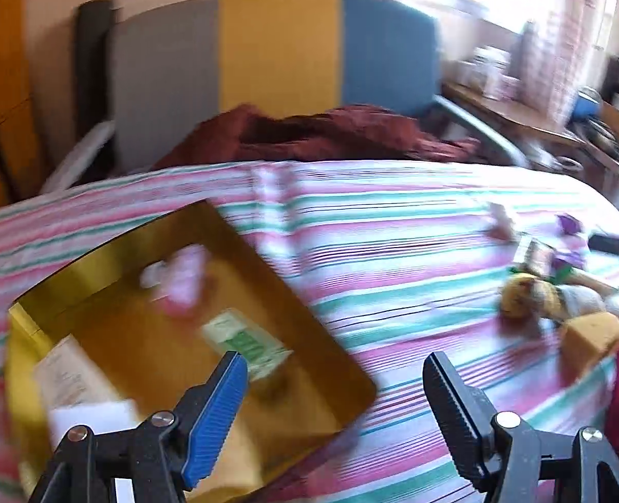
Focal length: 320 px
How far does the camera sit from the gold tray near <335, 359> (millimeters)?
222 mm.
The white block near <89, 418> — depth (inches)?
5.4 in.
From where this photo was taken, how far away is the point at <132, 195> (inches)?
17.5 in.
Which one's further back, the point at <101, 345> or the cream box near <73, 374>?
The point at <101, 345>.
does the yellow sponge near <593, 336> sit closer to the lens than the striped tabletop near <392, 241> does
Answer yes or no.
Yes.
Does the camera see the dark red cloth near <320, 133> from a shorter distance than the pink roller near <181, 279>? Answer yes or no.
No.
